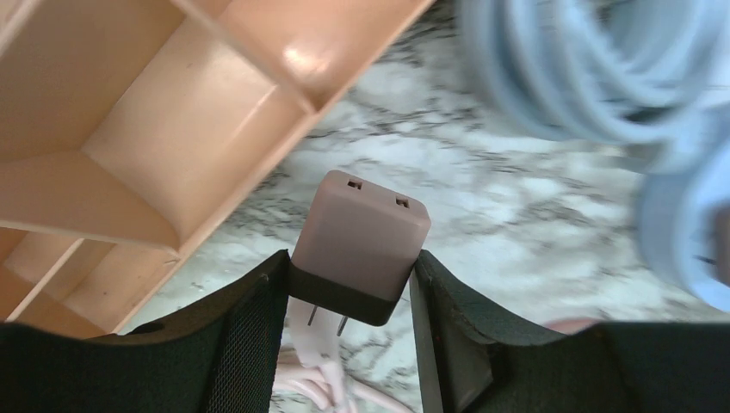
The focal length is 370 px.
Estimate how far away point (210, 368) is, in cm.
6.6
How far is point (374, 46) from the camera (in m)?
0.142
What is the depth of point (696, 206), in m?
0.172
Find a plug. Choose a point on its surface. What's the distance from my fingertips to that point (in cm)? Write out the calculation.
Where the fingertips would meet: pixel (350, 257), depth ≈ 14.9 cm
Plug: pixel (366, 228), depth ≈ 12.1 cm
Ahead = object depth - fingertip depth = 12.1 - 14.9 = -2.8 cm
Right of the fingertips ≈ 0.7 cm
Down from the fingertips ≈ -1.3 cm
Distance = √(ahead² + right² + down²) = √((-2.8)² + 0.7² + (-1.3)²) = 3.2 cm
